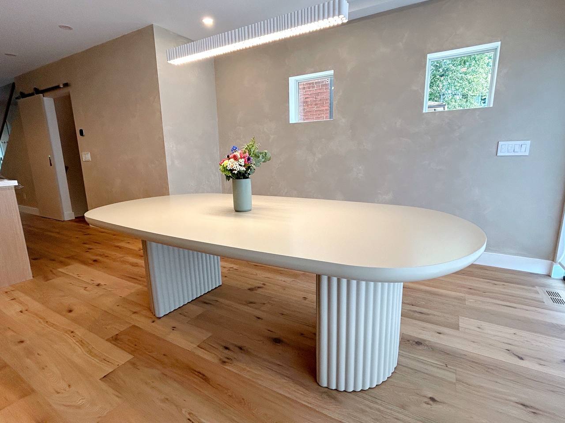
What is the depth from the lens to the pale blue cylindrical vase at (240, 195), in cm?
169.0
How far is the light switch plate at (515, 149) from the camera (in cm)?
245.7
